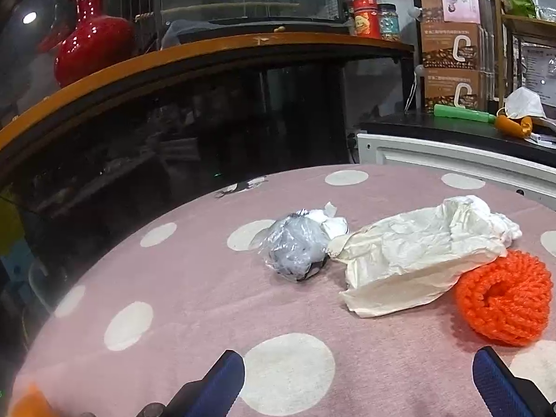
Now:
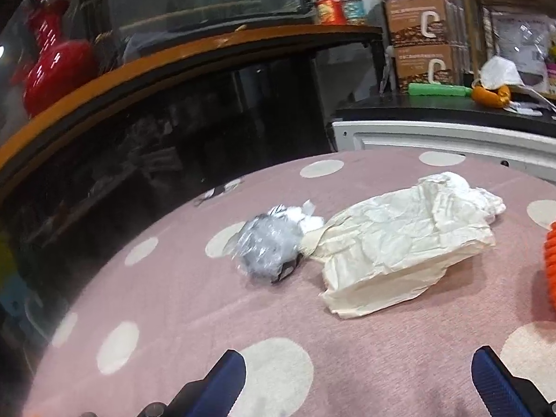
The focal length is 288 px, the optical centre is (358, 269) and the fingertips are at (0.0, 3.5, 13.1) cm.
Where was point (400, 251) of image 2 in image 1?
[415, 255]
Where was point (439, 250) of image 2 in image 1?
[450, 255]
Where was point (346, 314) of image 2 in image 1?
[363, 313]
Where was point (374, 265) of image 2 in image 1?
[390, 266]
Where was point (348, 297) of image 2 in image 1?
[365, 296]
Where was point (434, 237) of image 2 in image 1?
[447, 245]
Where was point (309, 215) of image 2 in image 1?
[331, 217]
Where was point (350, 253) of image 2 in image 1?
[371, 256]
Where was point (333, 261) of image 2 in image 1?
[355, 263]
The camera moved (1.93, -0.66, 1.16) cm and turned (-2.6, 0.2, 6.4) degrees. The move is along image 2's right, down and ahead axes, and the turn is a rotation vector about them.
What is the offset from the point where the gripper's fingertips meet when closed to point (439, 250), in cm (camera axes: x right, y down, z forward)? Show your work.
Match in image 1: (450, 255)
Lens distortion: too large to triangulate
Depth by eye ≈ 17.1 cm
Right of the camera = (x - centre x) × depth / focal length = (439 - 358) × 17.1 / 288 = 4.8 cm
Down from the camera = (y - centre y) × depth / focal length = (250 - 269) × 17.1 / 288 = -1.1 cm
From the fingertips = (right, down, depth) - fingertips = (4.8, -1.1, 17.1) - (0.0, 3.5, 13.1) = (4.8, -4.6, 4.0) cm
Is that point where the fingertips would close? no
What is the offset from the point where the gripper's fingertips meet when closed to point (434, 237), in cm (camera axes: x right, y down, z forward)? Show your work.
Match in image 1: (447, 245)
Lens distortion: too large to triangulate
Depth by eye ≈ 17.4 cm
Right of the camera = (x - centre x) × depth / focal length = (434 - 358) × 17.4 / 288 = 4.6 cm
Down from the camera = (y - centre y) × depth / focal length = (237 - 269) × 17.4 / 288 = -1.9 cm
From the fingertips = (right, down, depth) - fingertips = (4.6, -1.9, 17.4) - (0.0, 3.5, 13.1) = (4.6, -5.4, 4.3) cm
Is that point where the fingertips would close? no
